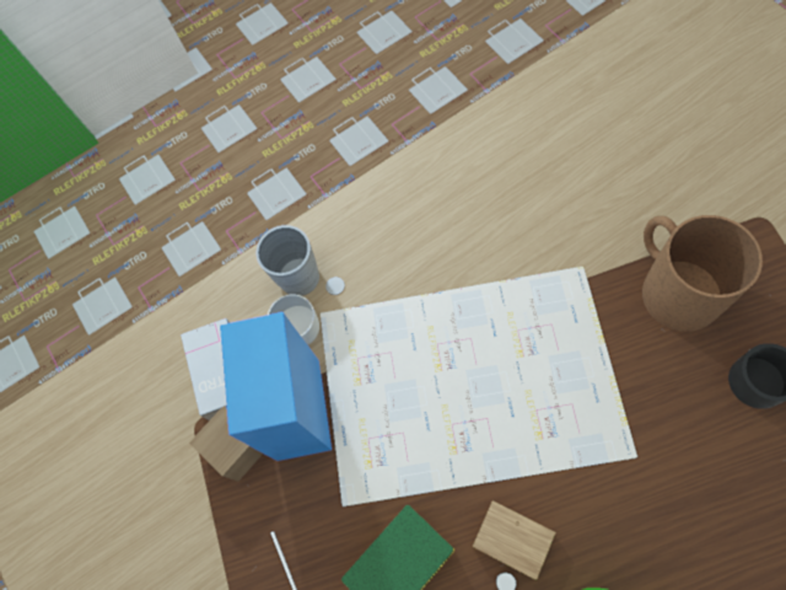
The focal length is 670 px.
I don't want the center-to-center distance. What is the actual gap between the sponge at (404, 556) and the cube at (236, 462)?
149 millimeters

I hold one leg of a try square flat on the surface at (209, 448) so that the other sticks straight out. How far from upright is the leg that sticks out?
0 degrees

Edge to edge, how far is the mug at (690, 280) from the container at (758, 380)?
43 millimeters

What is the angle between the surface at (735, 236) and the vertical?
0 degrees

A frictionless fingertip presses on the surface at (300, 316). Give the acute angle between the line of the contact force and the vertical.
0 degrees

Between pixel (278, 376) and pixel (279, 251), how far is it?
219 millimeters

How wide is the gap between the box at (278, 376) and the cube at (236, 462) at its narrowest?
5 millimeters

